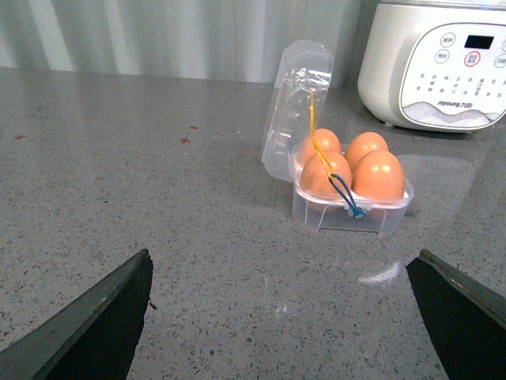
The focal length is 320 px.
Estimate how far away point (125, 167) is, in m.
0.347
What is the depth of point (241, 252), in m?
0.243
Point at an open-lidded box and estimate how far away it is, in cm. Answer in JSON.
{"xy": [304, 73], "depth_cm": 23.8}
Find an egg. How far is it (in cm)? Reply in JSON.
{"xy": [378, 174], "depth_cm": 25.0}
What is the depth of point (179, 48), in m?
0.685
